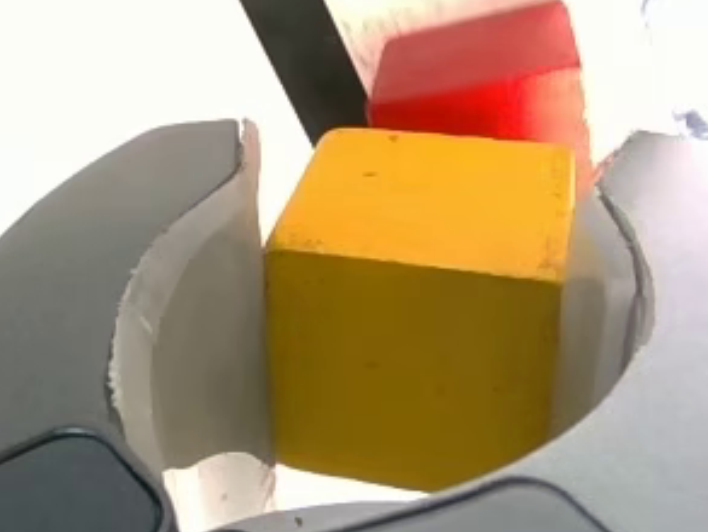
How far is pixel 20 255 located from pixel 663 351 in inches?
2.28

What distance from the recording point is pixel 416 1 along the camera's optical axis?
8.21 inches

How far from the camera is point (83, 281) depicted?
8.5 cm

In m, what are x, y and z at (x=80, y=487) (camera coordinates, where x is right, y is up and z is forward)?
(-0.020, -0.016, 0.069)

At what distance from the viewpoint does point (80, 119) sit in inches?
9.23

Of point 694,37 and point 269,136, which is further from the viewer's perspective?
point 269,136

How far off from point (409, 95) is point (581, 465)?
0.122 m

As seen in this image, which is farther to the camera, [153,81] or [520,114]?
[153,81]

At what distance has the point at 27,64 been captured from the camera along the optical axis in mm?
228

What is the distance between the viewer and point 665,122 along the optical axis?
21.7 cm

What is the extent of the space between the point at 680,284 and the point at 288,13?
0.154 m

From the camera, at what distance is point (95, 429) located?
0.072m

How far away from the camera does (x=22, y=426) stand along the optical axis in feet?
0.239

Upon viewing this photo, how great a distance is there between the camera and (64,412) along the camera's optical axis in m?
0.074

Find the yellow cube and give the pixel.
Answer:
[419, 301]

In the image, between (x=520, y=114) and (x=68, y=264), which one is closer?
(x=68, y=264)

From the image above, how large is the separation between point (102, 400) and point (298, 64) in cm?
15.7

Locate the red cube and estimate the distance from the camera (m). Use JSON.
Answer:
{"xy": [477, 76], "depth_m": 0.178}

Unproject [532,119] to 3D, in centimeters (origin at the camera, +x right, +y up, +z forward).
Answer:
(3.2, 2.7, 17.4)
